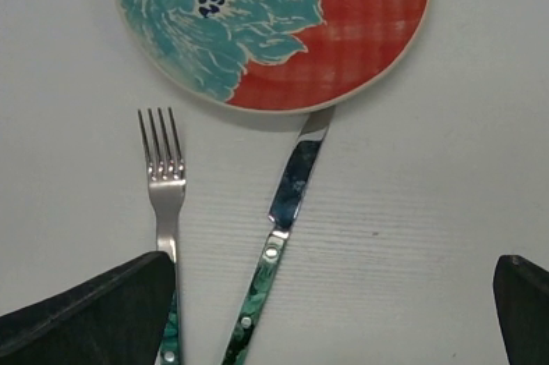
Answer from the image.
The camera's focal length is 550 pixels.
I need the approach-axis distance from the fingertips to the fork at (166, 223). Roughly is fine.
about 13 centimetres
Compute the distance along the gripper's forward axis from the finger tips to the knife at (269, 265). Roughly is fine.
about 11 centimetres
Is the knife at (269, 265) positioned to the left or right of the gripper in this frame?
left
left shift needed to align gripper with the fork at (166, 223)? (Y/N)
Y
